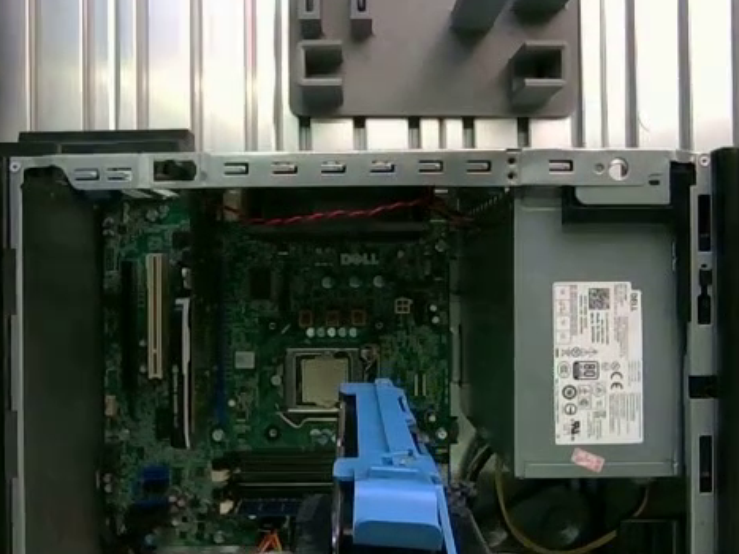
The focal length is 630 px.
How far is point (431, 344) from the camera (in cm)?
44.0
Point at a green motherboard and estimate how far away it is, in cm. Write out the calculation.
Pixel: (239, 323)
Endpoints: (105, 372), (450, 374)
Size in pixels = sqrt((450 - 105)^2 + (374 - 372)^2) = 345 px
Physical size: about 24.3 cm
Distance = focal length * physical size / size in pixels = 630 * 24.3 / 345 = 44.4 cm
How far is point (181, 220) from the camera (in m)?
0.439
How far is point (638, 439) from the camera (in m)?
0.296
